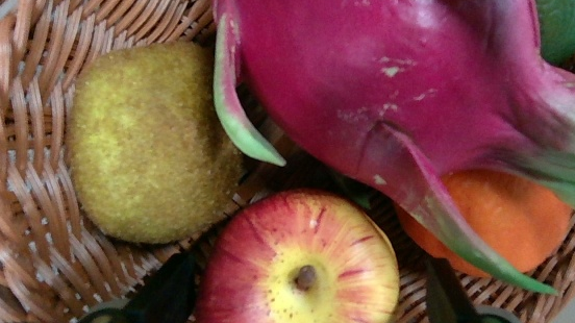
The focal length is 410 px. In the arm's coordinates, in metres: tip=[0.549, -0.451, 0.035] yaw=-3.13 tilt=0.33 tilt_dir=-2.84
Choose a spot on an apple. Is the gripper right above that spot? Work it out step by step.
Apple: at (297, 296)
Spot straight below the gripper: (311, 281)
Gap right in the image ~ -0.013 m
Gap up in the image ~ 0.008 m, ignoring height (the point only appears below the landing spot because of the viewpoint)
Image right, in the arm's axes = (cos(yaw), sin(yaw)) = (cos(-3.13), sin(-3.13)) = (-1.000, -0.012)
Image up, in the arm's axes = (-sin(yaw), cos(yaw)) = (0.012, -1.000)
Move = gap right * image right + gap up * image up = -0.013 * (-1.000, -0.012) + 0.008 * (0.012, -1.000) = (0.013, -0.008) m
Goal = tip + move = (0.549, -0.451) + (0.013, -0.008) = (0.562, -0.459) m
Length of the move = sqrt(0.013**2 + (-0.008)**2) = 0.015 m
Lined up (within 0.02 m)? 0.015 < 0.02, so yes
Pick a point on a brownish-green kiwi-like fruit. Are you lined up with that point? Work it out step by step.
Brownish-green kiwi-like fruit: at (156, 163)
Spot straight below the gripper: (311, 281)
Gap right in the image ~ -0.054 m
Gap up in the image ~ 0.053 m
Image right, in the arm's axes = (cos(yaw), sin(yaw)) = (cos(-3.13), sin(-3.13)) = (-1.000, -0.012)
Image up, in the arm's axes = (-sin(yaw), cos(yaw)) = (0.012, -1.000)
Move = gap right * image right + gap up * image up = -0.054 * (-1.000, -0.012) + 0.053 * (0.012, -1.000) = (0.055, -0.052) m
Goal = tip + move = (0.549, -0.451) + (0.055, -0.052) = (0.604, -0.503) m
Length of the move = sqrt(0.055**2 + (-0.052)**2) = 0.076 m
Lined up (within 0.02 m)? 0.076 >= 0.02, so no
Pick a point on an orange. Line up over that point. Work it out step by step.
Orange: at (515, 213)
Spot straight below the gripper: (311, 281)
Gap right in the image ~ 0.069 m
Gap up in the image ~ 0.028 m
Image right, in the arm's axes = (cos(yaw), sin(yaw)) = (cos(-3.13), sin(-3.13)) = (-1.000, -0.012)
Image up, in the arm's axes = (-sin(yaw), cos(yaw)) = (0.012, -1.000)
Move = gap right * image right + gap up * image up = 0.069 * (-1.000, -0.012) + 0.028 * (0.012, -1.000) = (-0.069, -0.029) m
Goal = tip + move = (0.549, -0.451) + (-0.069, -0.029) = (0.480, -0.480) m
Length of the move = sqrt((-0.069)**2 + (-0.029)**2) = 0.075 m
Lined up before moving (within 0.02 m)? 0.075 >= 0.02, so no
